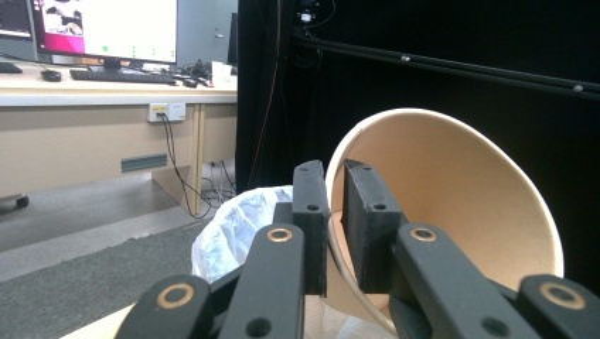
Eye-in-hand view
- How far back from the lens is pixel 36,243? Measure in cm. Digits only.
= 137.9
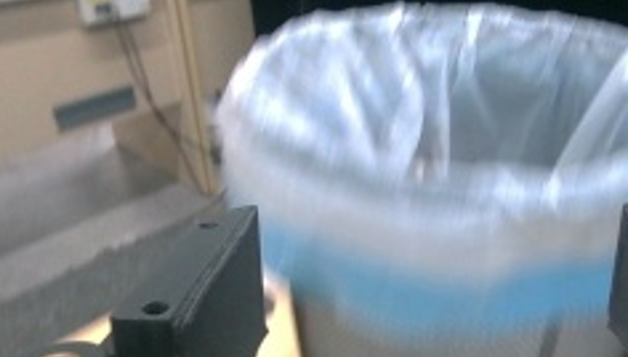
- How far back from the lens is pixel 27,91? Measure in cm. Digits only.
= 144.2
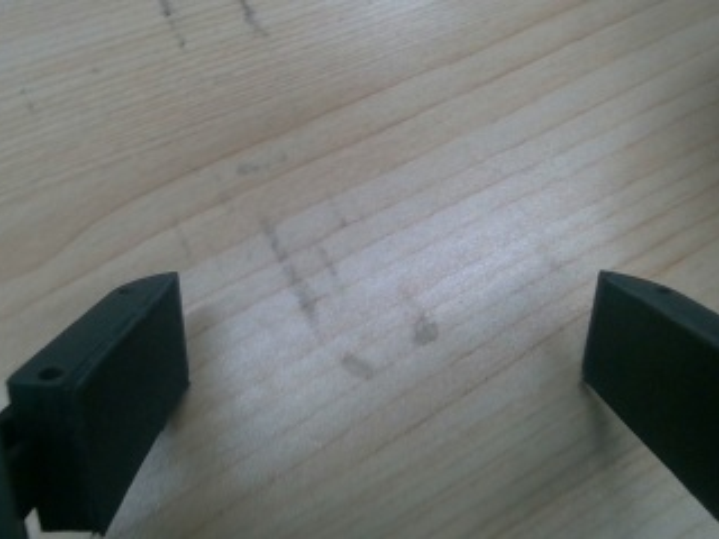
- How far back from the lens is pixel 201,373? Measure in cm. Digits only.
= 10.1
